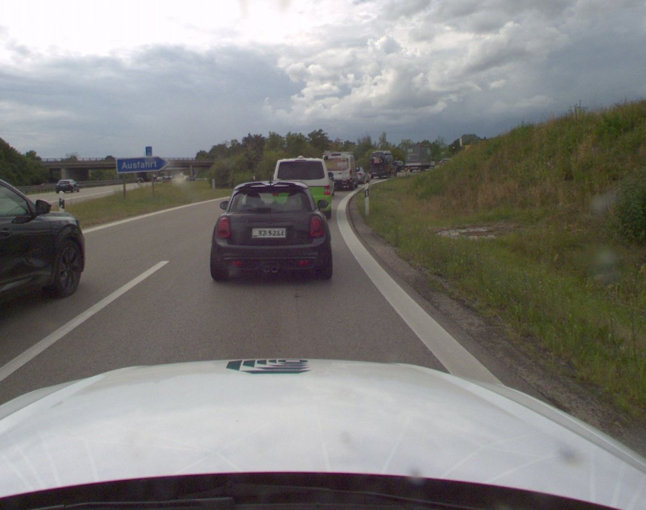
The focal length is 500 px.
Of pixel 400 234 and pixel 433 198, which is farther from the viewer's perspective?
pixel 433 198

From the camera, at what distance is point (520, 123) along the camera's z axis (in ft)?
72.8

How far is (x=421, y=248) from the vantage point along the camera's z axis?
9.56 m

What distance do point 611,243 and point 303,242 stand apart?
550 cm

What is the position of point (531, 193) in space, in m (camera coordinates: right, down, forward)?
(5.46, -1.70, 14.03)

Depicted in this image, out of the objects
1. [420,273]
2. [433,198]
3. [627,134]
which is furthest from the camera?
[433,198]

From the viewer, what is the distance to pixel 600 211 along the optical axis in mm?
11022

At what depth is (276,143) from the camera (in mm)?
75736

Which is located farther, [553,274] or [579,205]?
[579,205]

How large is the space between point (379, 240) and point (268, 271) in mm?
4690

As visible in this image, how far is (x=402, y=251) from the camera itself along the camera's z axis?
31.6ft

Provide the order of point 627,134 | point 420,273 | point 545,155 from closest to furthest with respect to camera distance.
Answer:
point 420,273 < point 627,134 < point 545,155

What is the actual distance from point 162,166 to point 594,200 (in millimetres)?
26092

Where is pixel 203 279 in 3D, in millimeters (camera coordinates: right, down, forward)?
(-1662, 329, 6785)

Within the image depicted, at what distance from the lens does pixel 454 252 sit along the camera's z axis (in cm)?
926

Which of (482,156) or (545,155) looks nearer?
(545,155)

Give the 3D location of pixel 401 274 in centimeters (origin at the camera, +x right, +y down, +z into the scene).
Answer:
(115, 26, 802)

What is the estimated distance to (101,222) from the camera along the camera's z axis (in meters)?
15.0

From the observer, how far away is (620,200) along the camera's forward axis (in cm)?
905

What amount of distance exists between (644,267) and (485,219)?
5.51 metres

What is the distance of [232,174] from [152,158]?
28.0 metres

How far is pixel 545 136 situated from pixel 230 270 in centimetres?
1488

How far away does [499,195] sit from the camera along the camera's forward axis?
15.8 meters
